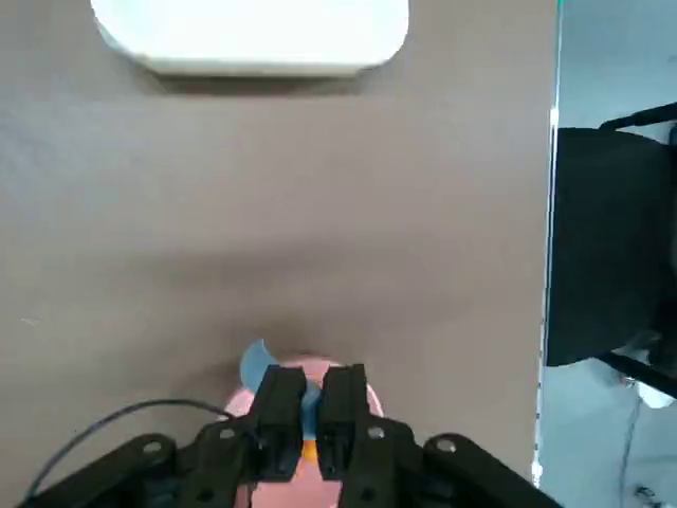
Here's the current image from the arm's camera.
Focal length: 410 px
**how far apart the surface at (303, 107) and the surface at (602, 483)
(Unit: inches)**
76.7in

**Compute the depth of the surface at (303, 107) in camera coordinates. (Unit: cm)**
Roughly 33.5cm from the viewpoint.

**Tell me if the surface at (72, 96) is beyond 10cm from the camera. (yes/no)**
yes

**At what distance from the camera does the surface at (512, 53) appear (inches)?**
It's 15.7in away.

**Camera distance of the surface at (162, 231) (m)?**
It's 0.311m away.

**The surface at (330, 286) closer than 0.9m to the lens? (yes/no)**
yes

